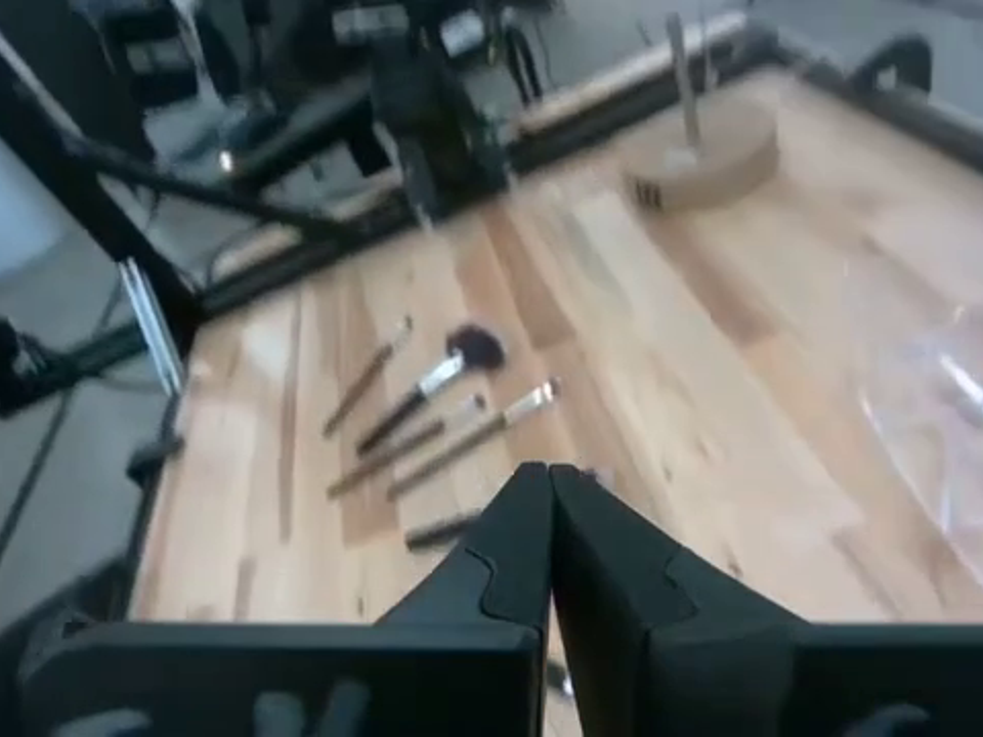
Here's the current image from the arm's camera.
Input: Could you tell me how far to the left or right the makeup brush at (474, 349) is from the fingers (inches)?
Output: 0.7 inches left
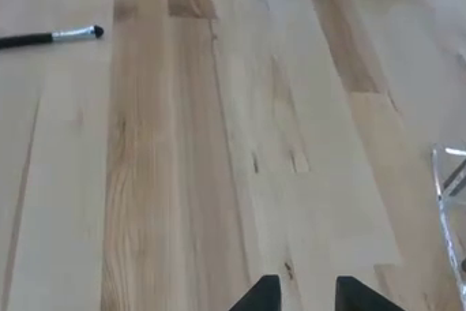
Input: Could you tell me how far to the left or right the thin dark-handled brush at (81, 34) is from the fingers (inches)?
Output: 5.8 inches left
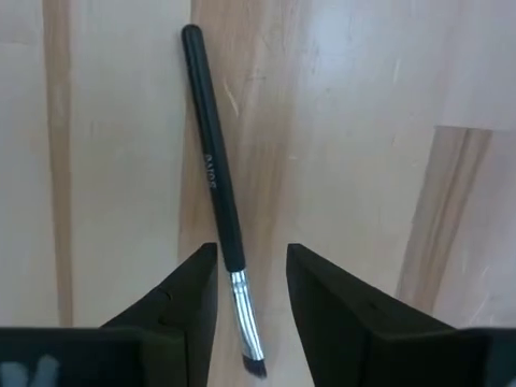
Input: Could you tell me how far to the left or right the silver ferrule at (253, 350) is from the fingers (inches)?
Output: 0.1 inches right
